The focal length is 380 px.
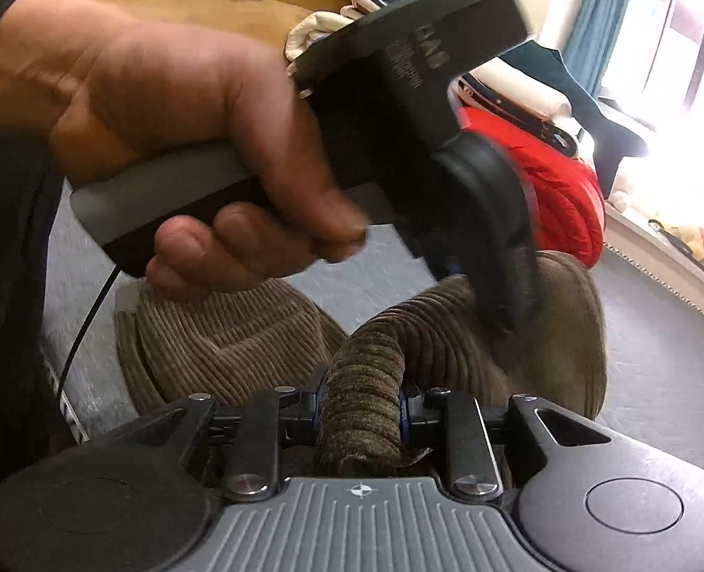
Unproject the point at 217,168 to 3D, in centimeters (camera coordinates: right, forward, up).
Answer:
(-4.6, 12.2, 3.9)

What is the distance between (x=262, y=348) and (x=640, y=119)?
2512 mm

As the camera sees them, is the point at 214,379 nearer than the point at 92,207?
No

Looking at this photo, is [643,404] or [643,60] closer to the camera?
[643,404]

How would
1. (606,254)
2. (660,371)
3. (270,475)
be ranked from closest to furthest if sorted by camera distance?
(270,475), (660,371), (606,254)

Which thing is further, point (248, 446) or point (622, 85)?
point (622, 85)

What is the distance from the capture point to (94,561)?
0.034 metres

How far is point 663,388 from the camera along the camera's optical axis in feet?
1.867

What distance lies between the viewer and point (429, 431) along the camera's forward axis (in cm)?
9.3

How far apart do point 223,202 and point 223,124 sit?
0.088ft

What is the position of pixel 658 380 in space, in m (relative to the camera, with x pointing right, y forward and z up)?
(0.612, 0.588, -0.194)

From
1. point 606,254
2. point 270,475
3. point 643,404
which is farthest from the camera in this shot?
point 606,254

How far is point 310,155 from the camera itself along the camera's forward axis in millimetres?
117

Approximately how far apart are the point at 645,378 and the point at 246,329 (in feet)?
2.354

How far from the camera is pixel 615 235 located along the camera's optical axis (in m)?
1.262

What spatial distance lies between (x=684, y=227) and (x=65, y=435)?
6.518 ft

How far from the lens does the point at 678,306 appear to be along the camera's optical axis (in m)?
1.044

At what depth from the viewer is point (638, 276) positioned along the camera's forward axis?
1.141 metres

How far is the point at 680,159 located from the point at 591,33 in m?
0.922

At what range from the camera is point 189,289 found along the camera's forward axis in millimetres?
135

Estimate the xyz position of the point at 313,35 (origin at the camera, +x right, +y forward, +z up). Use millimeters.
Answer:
(-139, 1146, 866)

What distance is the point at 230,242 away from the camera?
0.128 m

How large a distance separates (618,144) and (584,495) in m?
1.201
